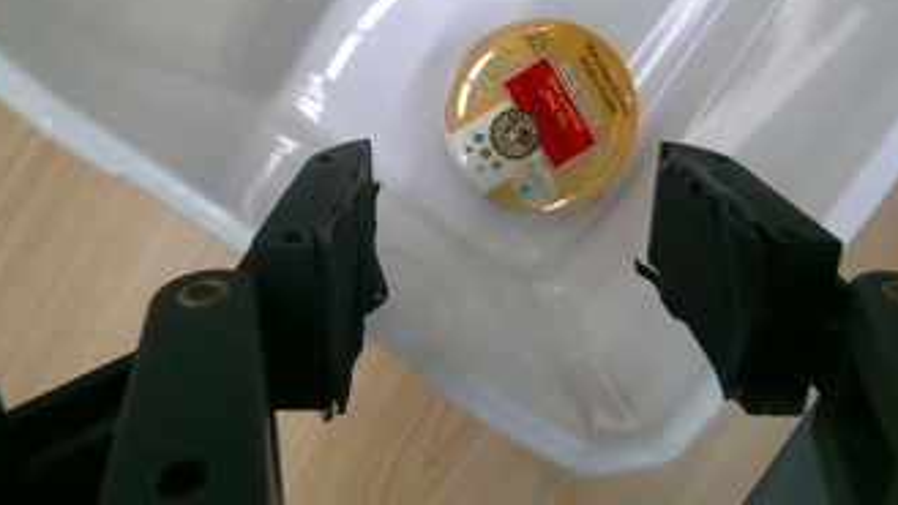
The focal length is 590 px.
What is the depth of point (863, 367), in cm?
6.4
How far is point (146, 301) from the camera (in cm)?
24.8
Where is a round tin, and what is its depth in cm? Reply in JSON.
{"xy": [541, 116], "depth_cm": 21.4}
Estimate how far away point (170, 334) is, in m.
0.06
